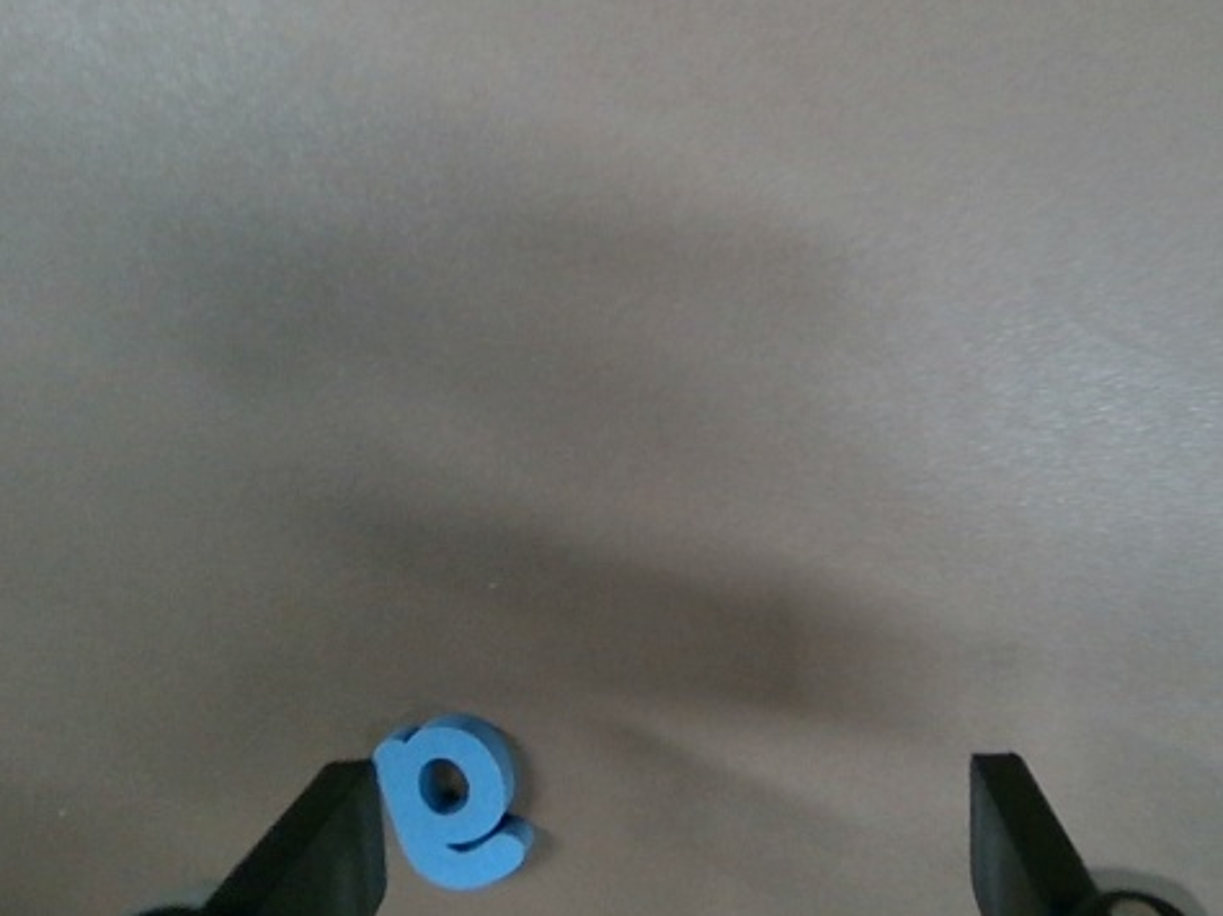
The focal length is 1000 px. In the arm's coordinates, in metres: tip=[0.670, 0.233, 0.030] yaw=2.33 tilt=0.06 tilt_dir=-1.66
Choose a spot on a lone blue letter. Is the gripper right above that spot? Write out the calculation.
Lone blue letter: pixel (455, 796)
Spot straight below the gripper: (693, 699)
Offset right in the picture ≈ -0.049 m
Offset up in the picture ≈ -0.020 m
Picture right, in the arm's axes = (cos(yaw), sin(yaw)) = (cos(2.33), sin(2.33)) = (-0.688, 0.725)
Picture up, in the arm's axes = (-sin(yaw), cos(yaw)) = (-0.725, -0.688)
Move = offset right * picture right + offset up * picture up = -0.049 * (-0.688, 0.725) + (-0.020) * (-0.725, -0.688) = (0.048, -0.022) m
Goal = tip + move = (0.670, 0.233) + (0.048, -0.022) = (0.718, 0.211) m
Distance to move = sqrt(0.048^2 + (-0.022)^2) = 0.053 m
Lined up (within 0.02 m)? 0.053 >= 0.02, so no
